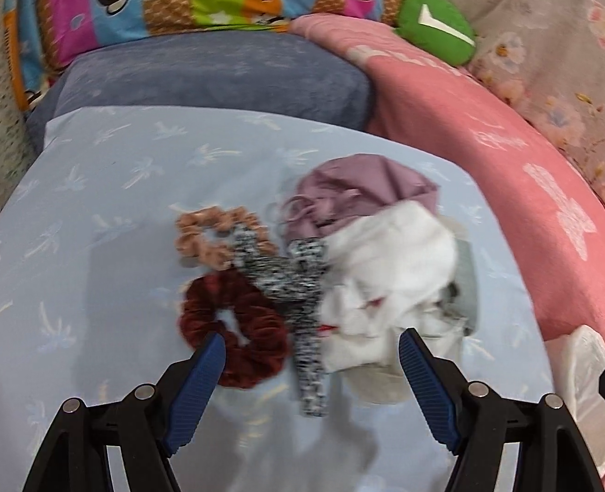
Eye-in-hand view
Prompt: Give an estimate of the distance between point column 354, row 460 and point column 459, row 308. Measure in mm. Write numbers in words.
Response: one hundred twenty-nine millimetres

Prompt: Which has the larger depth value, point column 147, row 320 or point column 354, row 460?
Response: point column 147, row 320

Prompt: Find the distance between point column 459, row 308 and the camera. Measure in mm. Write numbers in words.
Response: one hundred seventy-two millimetres

